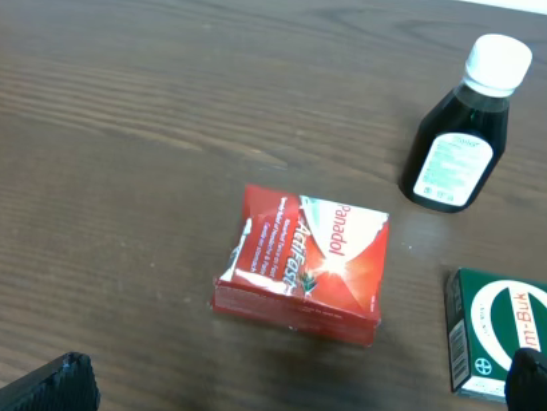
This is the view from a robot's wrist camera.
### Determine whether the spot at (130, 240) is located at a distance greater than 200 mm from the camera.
Yes

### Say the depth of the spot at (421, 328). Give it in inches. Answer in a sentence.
The estimated depth of the spot at (421, 328) from the camera is 9.2 in.

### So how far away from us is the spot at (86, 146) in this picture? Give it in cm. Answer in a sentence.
From where the picture was taken, the spot at (86, 146) is about 31.5 cm away.

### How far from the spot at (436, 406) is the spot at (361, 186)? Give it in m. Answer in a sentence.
Measured in 3D, the distance from the spot at (361, 186) to the spot at (436, 406) is 0.150 m.

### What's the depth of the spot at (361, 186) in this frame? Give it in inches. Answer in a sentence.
The spot at (361, 186) has a depth from the camera of 12.0 in.

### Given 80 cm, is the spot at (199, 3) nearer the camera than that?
Yes

